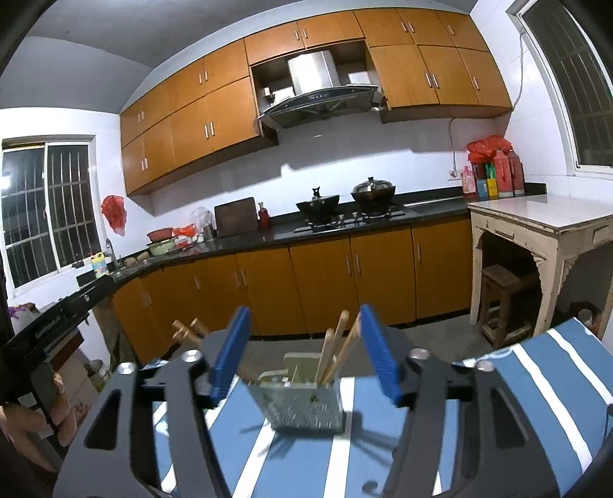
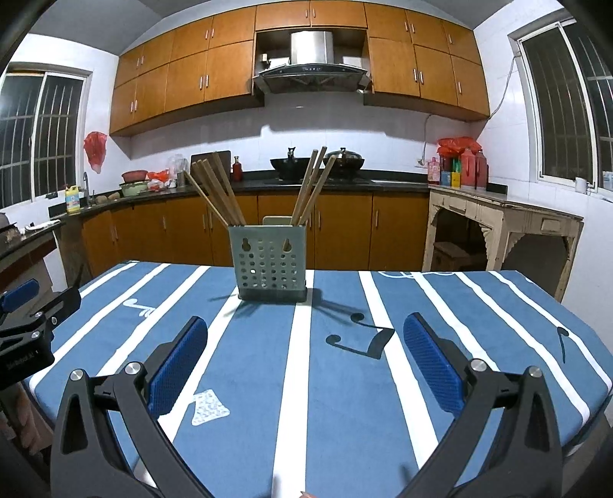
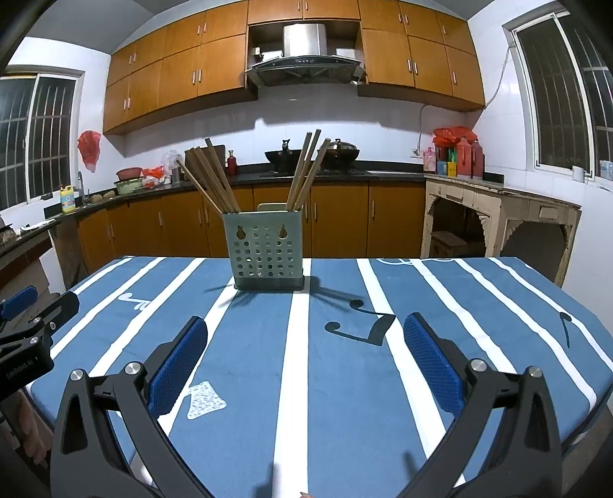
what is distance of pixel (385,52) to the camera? ~1.28 meters.
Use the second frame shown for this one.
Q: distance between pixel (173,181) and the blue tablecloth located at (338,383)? ~2.37 meters.
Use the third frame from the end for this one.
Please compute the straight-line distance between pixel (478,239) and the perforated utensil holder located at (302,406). ~1.32 meters.
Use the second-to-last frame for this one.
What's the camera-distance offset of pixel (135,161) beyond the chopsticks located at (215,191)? ~1.69 meters.
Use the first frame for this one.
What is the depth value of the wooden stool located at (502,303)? ~0.86 meters.
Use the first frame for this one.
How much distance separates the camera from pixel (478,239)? ~1.10 meters.
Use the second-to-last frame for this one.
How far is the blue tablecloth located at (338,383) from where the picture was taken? ~0.24 meters.
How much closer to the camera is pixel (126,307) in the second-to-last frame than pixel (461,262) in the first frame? 0.91 meters.
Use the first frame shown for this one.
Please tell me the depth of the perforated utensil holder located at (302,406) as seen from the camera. ~0.28 meters.
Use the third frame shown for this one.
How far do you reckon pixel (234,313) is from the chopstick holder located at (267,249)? ~0.12 meters.
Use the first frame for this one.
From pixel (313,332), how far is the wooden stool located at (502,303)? ~1.24 meters.
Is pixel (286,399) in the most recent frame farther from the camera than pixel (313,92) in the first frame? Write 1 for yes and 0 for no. 0
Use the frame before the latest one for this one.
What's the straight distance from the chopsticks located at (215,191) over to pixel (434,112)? ~2.21 meters.
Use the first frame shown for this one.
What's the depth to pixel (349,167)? ~1.81 meters.
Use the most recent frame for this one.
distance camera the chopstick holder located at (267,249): ~0.39 meters.
